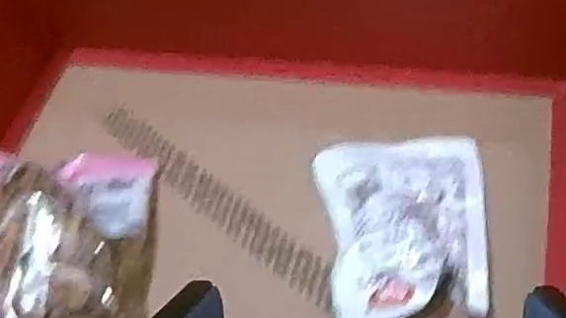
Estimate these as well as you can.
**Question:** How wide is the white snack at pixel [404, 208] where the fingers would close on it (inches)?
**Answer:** 2.2

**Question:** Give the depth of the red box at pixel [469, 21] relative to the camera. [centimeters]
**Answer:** 30.7

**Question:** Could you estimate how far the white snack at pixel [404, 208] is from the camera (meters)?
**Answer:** 0.272

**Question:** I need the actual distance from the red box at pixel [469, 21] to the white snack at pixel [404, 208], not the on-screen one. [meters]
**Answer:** 0.088

